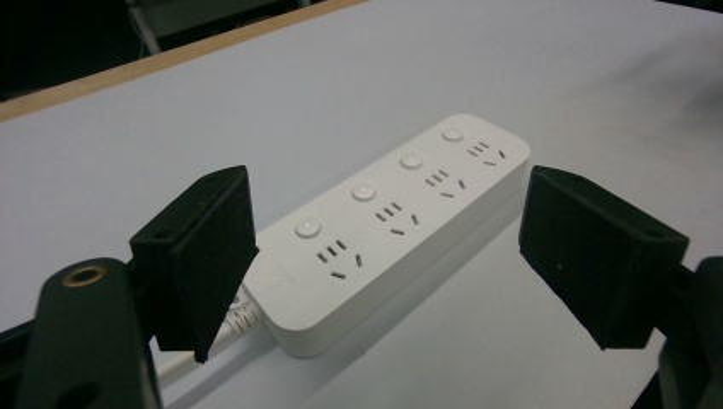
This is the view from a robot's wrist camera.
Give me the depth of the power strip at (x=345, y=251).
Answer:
20.1 cm
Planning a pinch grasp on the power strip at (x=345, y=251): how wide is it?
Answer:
7.4 cm
